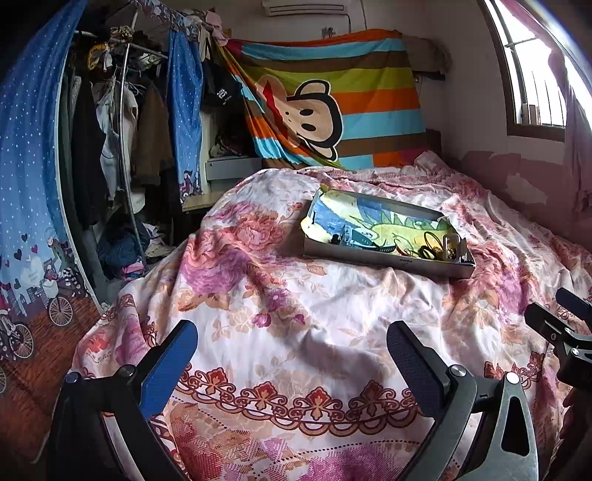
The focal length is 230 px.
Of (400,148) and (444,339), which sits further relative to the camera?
(400,148)

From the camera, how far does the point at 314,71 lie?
4.233 ft

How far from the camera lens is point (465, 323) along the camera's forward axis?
0.778ft

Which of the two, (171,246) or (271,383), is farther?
(171,246)

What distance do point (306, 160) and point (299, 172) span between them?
0.259m

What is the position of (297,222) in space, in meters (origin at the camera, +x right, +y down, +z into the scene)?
(0.010, -0.079, 0.502)

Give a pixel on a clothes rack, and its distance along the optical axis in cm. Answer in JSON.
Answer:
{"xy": [120, 129], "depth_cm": 62.7}

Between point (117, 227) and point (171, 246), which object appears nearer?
point (117, 227)

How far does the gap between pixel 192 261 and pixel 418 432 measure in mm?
413

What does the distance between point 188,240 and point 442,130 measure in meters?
2.263

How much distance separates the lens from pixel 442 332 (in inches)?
9.75

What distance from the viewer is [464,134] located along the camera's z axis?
1250 millimetres

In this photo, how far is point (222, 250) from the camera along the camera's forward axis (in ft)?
1.336

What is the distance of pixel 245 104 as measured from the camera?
3.893 feet

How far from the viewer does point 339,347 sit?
0.210 m

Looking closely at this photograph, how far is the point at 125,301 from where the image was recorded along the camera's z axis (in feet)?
0.854

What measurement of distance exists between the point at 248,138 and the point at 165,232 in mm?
800

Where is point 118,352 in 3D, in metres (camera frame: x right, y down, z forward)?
(-0.193, 0.104, 0.181)

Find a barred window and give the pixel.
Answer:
(533, 74)
